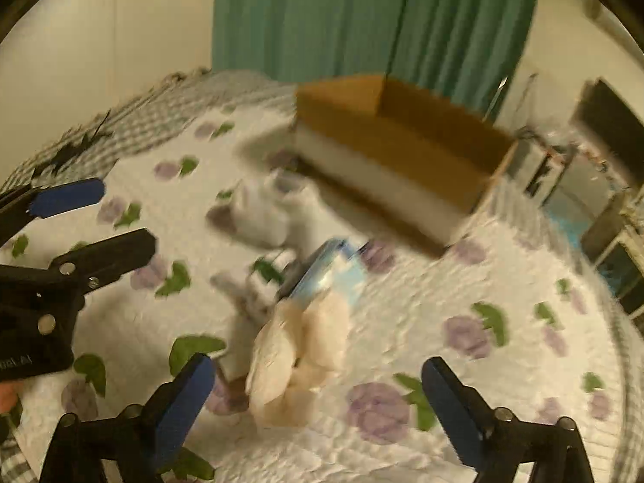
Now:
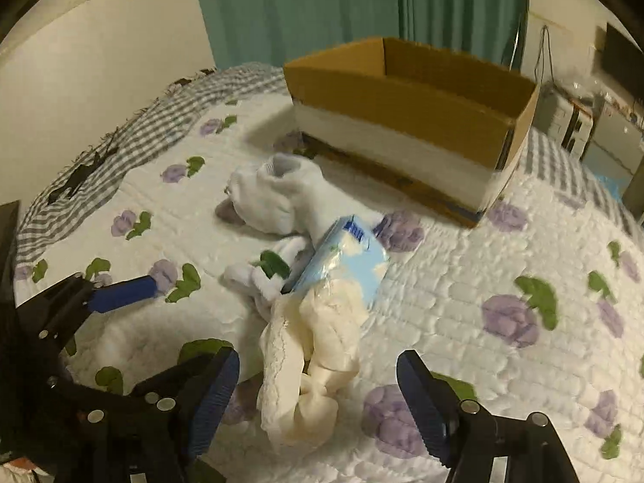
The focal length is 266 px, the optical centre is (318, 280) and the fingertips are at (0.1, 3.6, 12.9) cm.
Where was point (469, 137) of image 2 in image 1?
[449, 185]
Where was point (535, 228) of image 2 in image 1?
[493, 263]
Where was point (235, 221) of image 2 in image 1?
[227, 226]
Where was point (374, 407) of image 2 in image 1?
[355, 401]
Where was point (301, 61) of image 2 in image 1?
[314, 88]
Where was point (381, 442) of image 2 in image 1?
[361, 431]
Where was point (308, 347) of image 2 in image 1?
[300, 346]
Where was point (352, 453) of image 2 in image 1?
[336, 440]
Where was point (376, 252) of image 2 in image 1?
[358, 272]
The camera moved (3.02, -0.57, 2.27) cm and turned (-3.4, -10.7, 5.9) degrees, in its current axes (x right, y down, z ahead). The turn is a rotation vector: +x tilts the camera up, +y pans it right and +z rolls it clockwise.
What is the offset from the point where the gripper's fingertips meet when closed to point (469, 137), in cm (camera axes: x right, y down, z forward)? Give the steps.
Match in image 1: (449, 185)
Lens distortion: too large to triangulate
Estimated depth ≈ 13.5 cm
Right of the camera ≈ 9.9 cm
Down from the camera ≈ -9.4 cm
From the fingertips = (right, down, depth) - fingertips = (9.9, -9.4, 13.5) - (0.1, 3.6, 12.9) = (9.8, -13.0, 0.6) cm
Between the fingers? no
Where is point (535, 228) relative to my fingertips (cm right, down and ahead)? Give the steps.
Match in image 1: (493, 263)
Lens distortion: too large to triangulate
Estimated depth ≈ 18.1 cm
Right of the camera ≈ 20.0 cm
Down from the camera ≈ -4.8 cm
From the fingertips = (right, down, depth) - fingertips = (20.0, -4.8, 18.1) - (0.1, 3.6, 12.9) = (19.9, -8.4, 5.2) cm
Between the fingers? no
